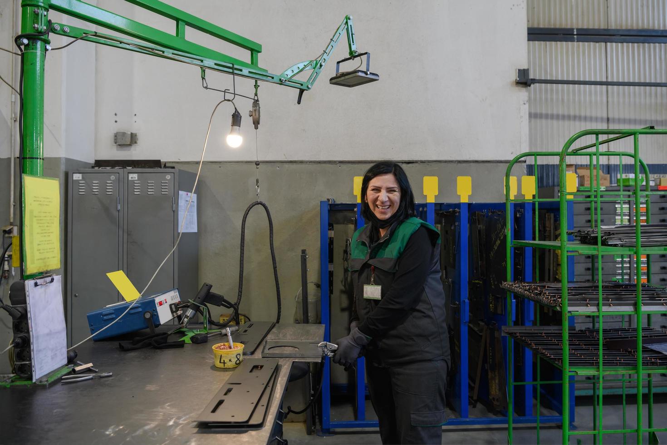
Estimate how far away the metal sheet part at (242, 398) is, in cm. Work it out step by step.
Edges: (197, 426), (277, 360)
Actual size: about 30.1 cm
Size in pixels = sqrt((277 - 197)^2 + (426 - 360)^2) = 104 px
Focal length: about 410 px
Distance from the camera = focal length * actual size / size in pixels = 410 * 30.1 / 104 = 118.7 cm
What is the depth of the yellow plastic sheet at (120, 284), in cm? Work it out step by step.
Edges: (113, 271), (134, 300)
Actual size: about 17.4 cm
Size in pixels = sqrt((134 - 113)^2 + (300 - 271)^2) = 36 px
Distance from the camera = focal length * actual size / size in pixels = 410 * 17.4 / 36 = 198.2 cm
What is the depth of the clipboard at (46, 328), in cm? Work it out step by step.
Edges: (42, 276), (50, 373)
Actual size: about 36.2 cm
Size in pixels = sqrt((50 - 42)^2 + (373 - 276)^2) = 97 px
Distance from the camera = focal length * actual size / size in pixels = 410 * 36.2 / 97 = 153.0 cm
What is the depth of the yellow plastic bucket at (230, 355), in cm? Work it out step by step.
Edges: (211, 348), (244, 348)
Actual size: about 13.0 cm
Size in pixels = 244 - 211 = 33 px
Distance from the camera = focal length * actual size / size in pixels = 410 * 13.0 / 33 = 161.5 cm
